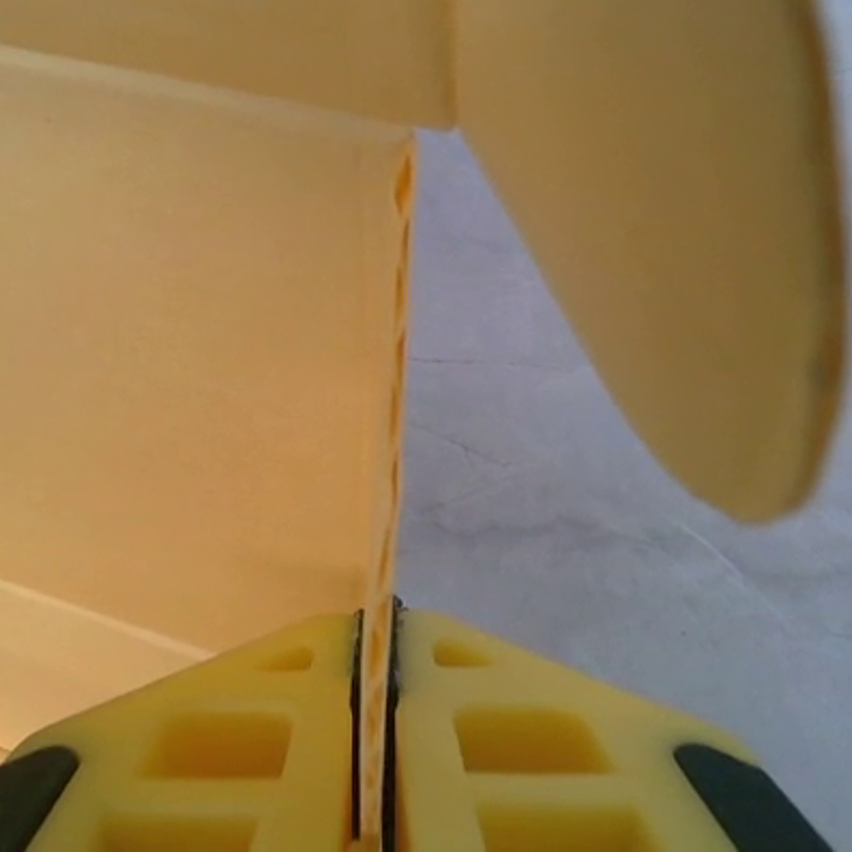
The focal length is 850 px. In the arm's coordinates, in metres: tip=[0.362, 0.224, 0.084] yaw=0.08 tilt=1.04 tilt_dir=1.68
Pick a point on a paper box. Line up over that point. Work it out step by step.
Paper box: pixel (119, 187)
Going straight down, the gripper lands at: (394, 751)
Offset right in the image ~ -0.031 m
Offset up in the image ~ 0.055 m
Image right, in the arm's axes = (cos(yaw), sin(yaw)) = (cos(0.08), sin(0.08)) = (0.997, 0.080)
Image up, in the arm's axes = (-sin(yaw), cos(yaw)) = (-0.080, 0.997)
Move = offset right * image right + offset up * image up = -0.031 * (0.997, 0.080) + 0.055 * (-0.080, 0.997) = (-0.035, 0.052) m
New position = tip + move = (0.362, 0.224) + (-0.035, 0.052) = (0.327, 0.276) m
Distance to move = sqrt((-0.035)**2 + 0.052**2) = 0.063 m
Lined up to begin with (within 0.02 m)? 0.063 >= 0.02, so no
